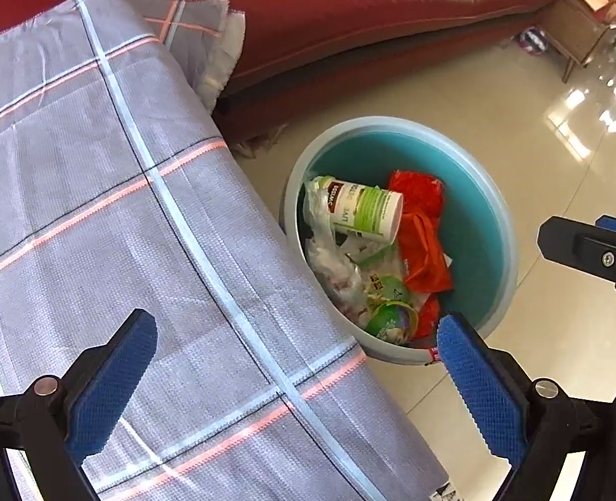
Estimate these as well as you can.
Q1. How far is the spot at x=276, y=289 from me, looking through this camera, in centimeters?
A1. I'd say 19.4 centimetres.

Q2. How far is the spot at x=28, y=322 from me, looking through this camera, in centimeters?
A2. I'd say 15.8 centimetres.

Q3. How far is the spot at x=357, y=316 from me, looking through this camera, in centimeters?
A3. I'd say 31.5 centimetres.

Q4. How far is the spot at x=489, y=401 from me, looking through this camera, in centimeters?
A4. I'd say 7.5 centimetres.

